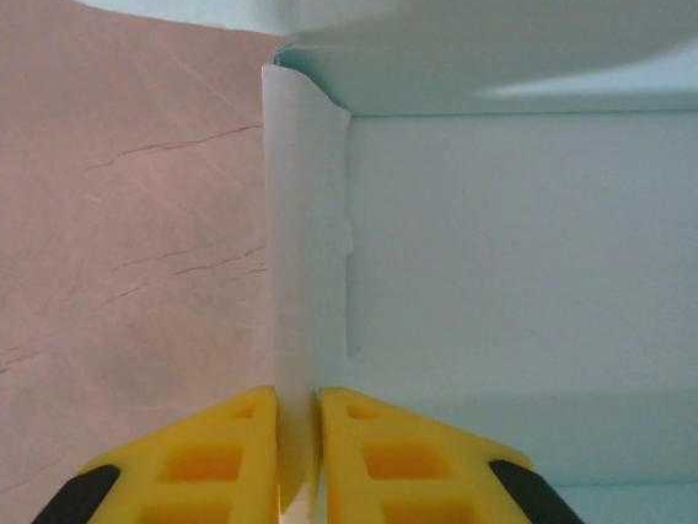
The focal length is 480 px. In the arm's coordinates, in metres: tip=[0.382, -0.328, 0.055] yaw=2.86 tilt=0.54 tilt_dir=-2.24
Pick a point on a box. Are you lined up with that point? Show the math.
Box: at (481, 99)
Going straight down, the gripper lands at: (301, 413)
Error right in the image ≈ 0.046 m
Error up in the image ≈ 0.066 m
Image right, in the arm's axes = (cos(yaw), sin(yaw)) = (cos(2.86), sin(2.86)) = (-0.961, 0.278)
Image up, in the arm's axes = (-sin(yaw), cos(yaw)) = (-0.278, -0.961)
Move = error right × image right + error up × image up = 0.046 × (-0.961, 0.278) + 0.066 × (-0.278, -0.961) = (-0.063, -0.051) m
Goal = tip + move = (0.382, -0.328) + (-0.063, -0.051) = (0.319, -0.379) m
Length of the move = √((-0.063)² + (-0.051)²) = 0.081 m
Lined up (within 0.02 m)? 0.081 ≥ 0.02, so no
